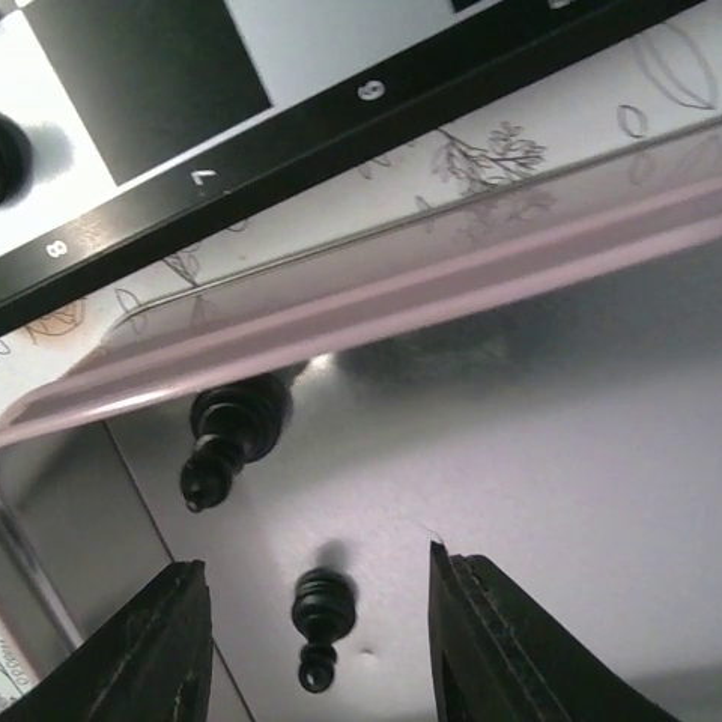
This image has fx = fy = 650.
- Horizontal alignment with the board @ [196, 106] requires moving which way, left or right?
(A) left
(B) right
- A
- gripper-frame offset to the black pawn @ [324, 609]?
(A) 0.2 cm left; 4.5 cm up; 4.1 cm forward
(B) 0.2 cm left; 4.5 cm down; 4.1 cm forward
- B
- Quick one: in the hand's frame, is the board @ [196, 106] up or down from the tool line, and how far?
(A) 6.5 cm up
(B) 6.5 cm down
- A
